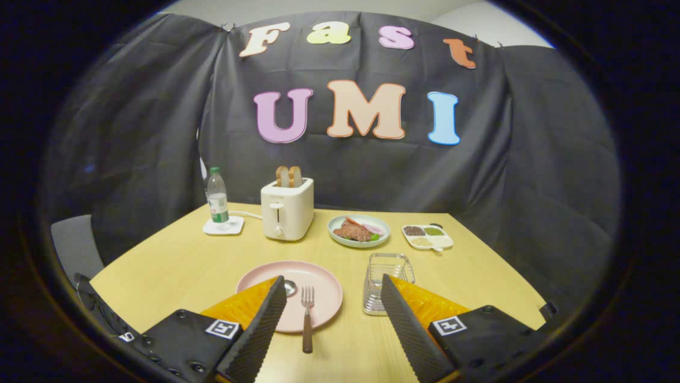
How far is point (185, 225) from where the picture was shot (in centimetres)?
55.6

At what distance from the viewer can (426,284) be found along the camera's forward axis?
1.223 ft

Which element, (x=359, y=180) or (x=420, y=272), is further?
(x=359, y=180)

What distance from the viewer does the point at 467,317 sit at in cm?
6.0

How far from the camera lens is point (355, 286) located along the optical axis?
0.38 m

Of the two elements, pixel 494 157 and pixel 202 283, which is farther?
pixel 494 157

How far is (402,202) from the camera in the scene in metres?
0.90

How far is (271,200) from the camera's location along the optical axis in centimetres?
51.0

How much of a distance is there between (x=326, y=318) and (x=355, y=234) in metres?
0.30

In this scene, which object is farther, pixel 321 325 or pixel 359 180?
pixel 359 180

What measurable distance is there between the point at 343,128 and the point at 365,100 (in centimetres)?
18.3

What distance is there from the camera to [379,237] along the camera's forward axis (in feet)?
1.92

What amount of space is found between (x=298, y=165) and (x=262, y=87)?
1.631ft

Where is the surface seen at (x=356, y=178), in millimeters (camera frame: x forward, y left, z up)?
(894, -77, 68)

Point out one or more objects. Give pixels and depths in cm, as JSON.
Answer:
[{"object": "pink plate", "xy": [323, 278], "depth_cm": 37.8}, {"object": "table", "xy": [187, 260], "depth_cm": 38.0}]

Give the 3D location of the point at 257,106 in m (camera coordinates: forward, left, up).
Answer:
(0.819, 0.394, 0.478)

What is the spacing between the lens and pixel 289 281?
0.36 metres

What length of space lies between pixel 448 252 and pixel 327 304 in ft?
1.31
